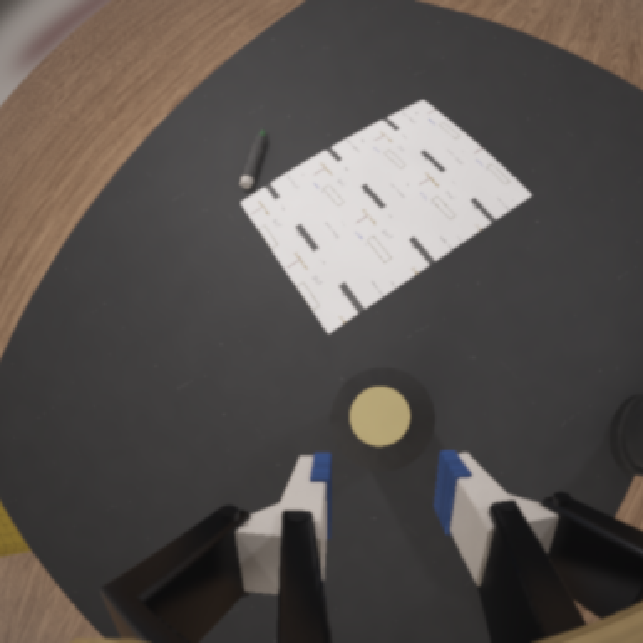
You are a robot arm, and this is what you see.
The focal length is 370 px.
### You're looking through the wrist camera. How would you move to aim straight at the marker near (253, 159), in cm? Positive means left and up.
(+12.8, +24.0)

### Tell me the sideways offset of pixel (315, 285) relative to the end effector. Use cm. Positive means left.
+4.1

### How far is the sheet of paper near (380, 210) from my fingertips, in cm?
35.5

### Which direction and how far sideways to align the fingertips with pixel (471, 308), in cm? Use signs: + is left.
-12.0

